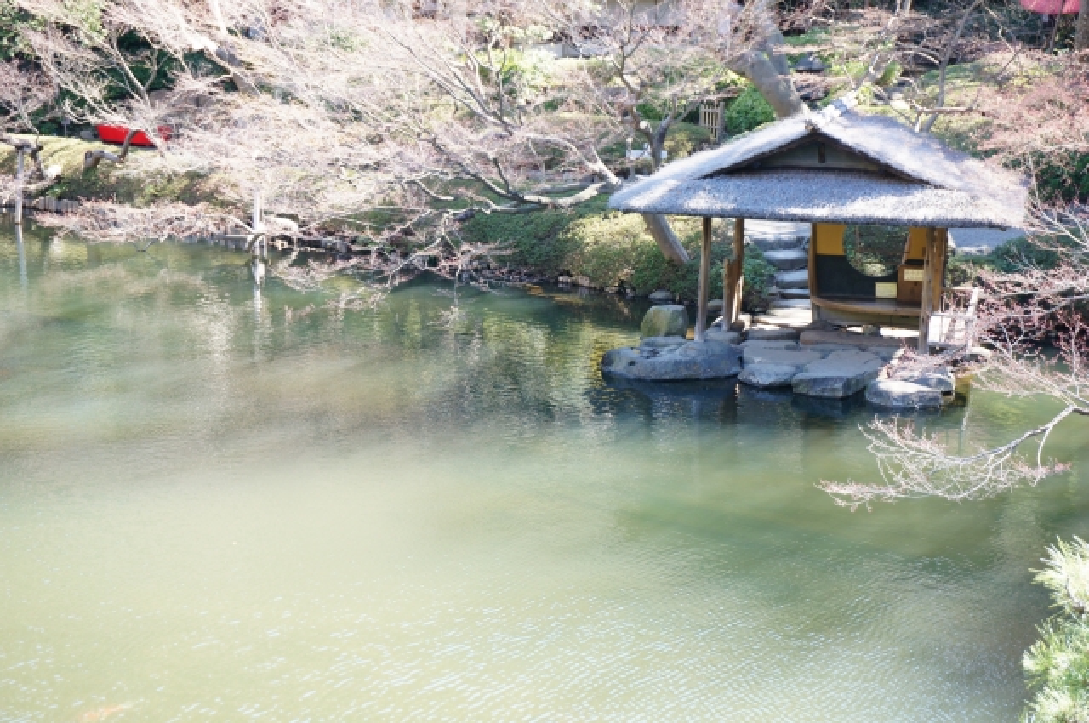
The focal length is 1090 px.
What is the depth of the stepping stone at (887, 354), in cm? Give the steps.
Endpoints: (866, 351), (904, 351)
Actual span: about 39.7 cm
Span in pixels = 904 - 866 = 38 px
Depth = focal length * actual span / span in pixels = 1090 * 39.7 / 38 = 1138.8 cm
